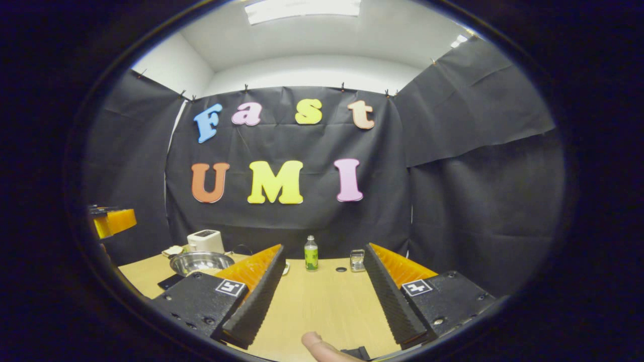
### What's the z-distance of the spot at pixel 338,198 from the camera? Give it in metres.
1.00 m

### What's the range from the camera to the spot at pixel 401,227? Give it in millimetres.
1001 mm

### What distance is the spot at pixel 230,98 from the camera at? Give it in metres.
0.99 m

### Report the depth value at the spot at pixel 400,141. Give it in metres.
1.08 m

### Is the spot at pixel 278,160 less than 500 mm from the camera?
No

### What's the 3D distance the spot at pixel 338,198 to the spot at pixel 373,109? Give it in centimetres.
87 cm

